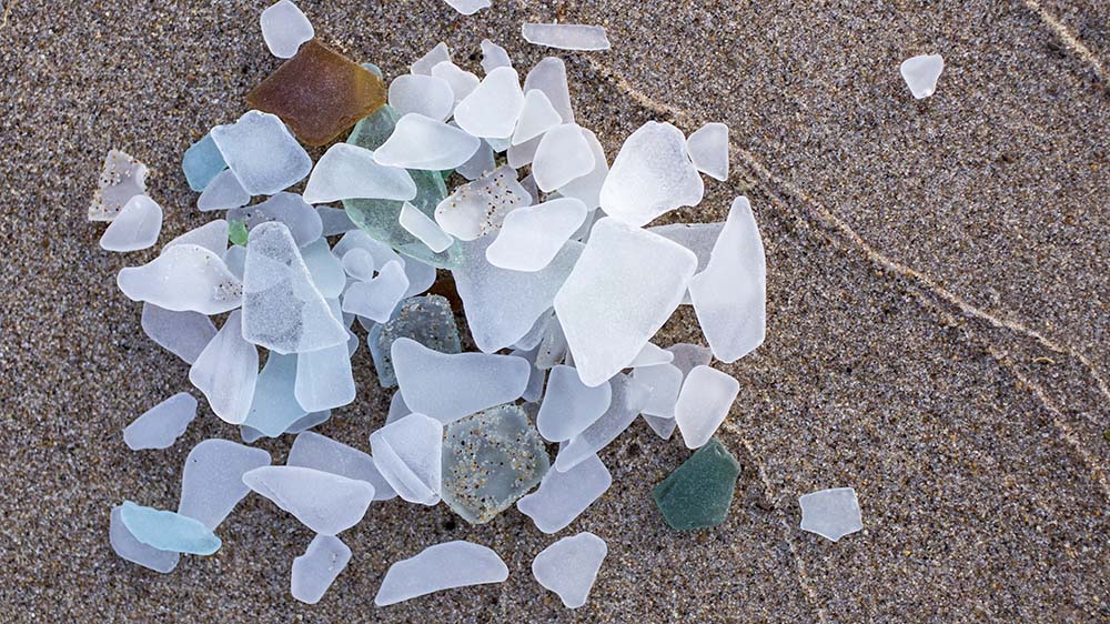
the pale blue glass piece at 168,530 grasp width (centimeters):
1
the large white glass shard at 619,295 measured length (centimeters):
4
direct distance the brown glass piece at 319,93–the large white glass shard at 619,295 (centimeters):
9
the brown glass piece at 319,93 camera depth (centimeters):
28
